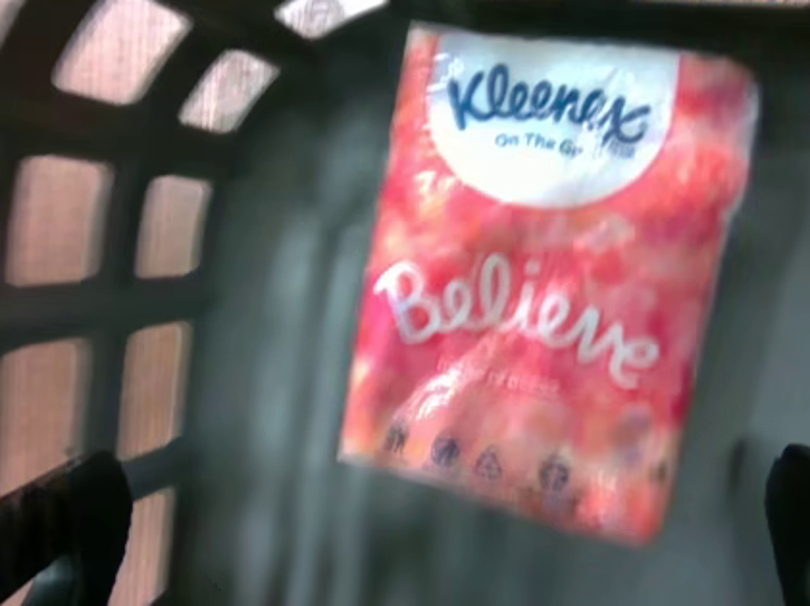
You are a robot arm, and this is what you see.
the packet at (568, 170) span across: 5.5 cm
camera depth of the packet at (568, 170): 9.8 cm
